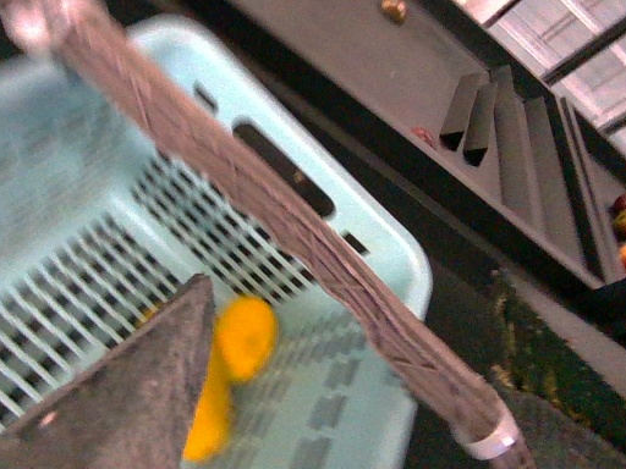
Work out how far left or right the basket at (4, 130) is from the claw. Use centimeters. It's 15.2 centimeters left.
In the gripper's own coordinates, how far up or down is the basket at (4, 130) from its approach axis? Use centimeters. You'd move 2.6 centimeters down.
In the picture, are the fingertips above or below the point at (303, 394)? In the picture, the fingertips are above the point at (303, 394).
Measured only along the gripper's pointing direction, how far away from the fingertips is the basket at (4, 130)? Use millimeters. I'd say 137 millimeters.
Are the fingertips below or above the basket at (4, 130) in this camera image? In the camera image, the fingertips are below the basket at (4, 130).
